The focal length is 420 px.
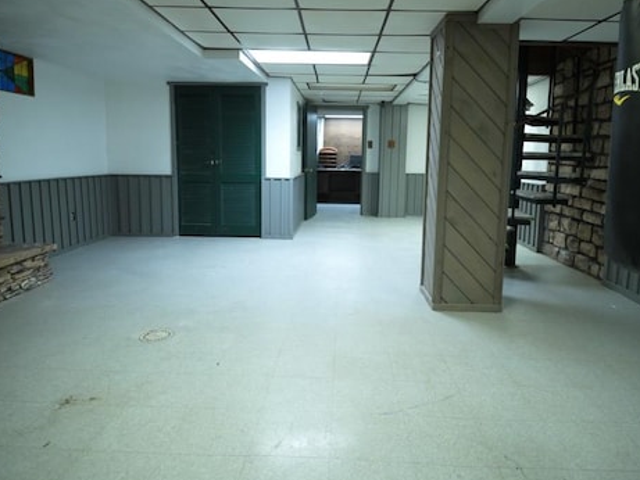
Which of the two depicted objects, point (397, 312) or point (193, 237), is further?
point (193, 237)

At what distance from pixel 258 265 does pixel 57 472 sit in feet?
10.6

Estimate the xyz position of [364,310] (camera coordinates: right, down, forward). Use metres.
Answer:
(0.38, 0.58, 3.58)

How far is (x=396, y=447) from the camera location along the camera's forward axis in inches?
75.7

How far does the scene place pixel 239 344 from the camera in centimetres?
292

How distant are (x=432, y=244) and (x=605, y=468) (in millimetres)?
2062

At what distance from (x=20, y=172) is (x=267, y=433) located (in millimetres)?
4502

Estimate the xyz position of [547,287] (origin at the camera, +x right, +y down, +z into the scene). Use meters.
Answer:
(2.33, 0.48, 4.29)

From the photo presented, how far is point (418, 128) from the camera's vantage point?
8732mm

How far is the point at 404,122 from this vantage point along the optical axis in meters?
8.54

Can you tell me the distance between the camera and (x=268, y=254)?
5477 mm

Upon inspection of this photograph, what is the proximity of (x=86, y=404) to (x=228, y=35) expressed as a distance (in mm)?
3345

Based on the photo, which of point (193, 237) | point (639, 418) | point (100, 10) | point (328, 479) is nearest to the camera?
point (328, 479)

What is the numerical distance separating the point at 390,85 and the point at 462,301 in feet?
13.2

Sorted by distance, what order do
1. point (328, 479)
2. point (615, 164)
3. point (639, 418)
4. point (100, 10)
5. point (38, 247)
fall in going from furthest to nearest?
point (38, 247) > point (100, 10) > point (639, 418) > point (328, 479) > point (615, 164)

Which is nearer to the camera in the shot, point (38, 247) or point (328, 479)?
point (328, 479)

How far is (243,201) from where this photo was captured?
646 cm

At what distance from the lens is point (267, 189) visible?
640 cm

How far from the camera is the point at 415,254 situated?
18.4 ft

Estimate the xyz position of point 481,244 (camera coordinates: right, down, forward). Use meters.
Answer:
(1.36, 0.03, 3.51)

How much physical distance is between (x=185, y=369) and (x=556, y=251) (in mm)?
4883

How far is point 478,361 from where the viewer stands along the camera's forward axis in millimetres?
2717
